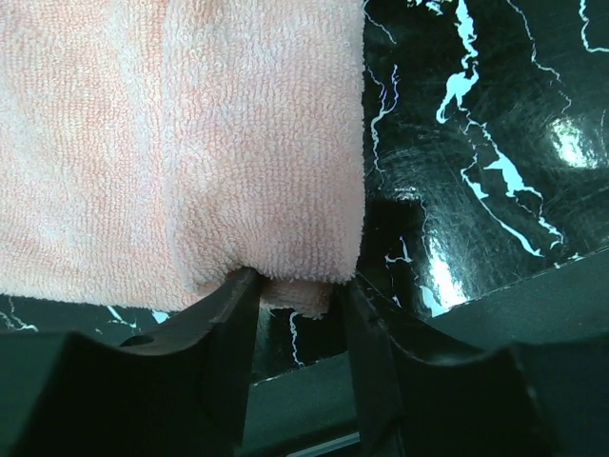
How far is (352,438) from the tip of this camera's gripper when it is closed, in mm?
71

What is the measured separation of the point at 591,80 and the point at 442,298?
0.097m

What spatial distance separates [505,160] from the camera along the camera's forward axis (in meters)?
0.141

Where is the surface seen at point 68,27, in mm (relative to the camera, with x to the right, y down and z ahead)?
(-100, -87, 155)

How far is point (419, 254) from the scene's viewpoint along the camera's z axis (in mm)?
148

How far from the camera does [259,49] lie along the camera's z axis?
132mm

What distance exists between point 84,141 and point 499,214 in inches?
6.84

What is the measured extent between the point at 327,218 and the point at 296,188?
15mm

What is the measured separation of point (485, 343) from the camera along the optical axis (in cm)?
14.4

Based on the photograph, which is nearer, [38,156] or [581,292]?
[581,292]

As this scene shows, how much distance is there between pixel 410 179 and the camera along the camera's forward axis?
0.148 m

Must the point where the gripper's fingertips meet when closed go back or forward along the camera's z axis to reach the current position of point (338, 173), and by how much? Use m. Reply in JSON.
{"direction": "back", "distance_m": 0.023}

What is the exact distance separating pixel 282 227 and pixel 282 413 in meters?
0.087

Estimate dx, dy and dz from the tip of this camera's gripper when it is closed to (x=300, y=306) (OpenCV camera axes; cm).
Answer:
(0.0, 0.9, -0.6)

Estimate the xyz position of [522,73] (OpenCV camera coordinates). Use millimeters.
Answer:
(82, -60, 139)

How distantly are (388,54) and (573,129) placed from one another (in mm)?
75

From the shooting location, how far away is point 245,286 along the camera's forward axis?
12.1 centimetres

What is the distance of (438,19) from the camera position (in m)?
0.145

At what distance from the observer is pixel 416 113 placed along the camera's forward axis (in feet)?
0.482

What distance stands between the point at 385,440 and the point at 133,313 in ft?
0.448

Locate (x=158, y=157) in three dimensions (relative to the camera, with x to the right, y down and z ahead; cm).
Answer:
(-5.9, -3.0, 14.7)

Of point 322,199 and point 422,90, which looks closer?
point 322,199

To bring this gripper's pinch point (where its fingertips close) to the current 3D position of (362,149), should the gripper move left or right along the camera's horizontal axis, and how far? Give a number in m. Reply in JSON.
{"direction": "right", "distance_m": 0.022}

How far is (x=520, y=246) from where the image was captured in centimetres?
14.0
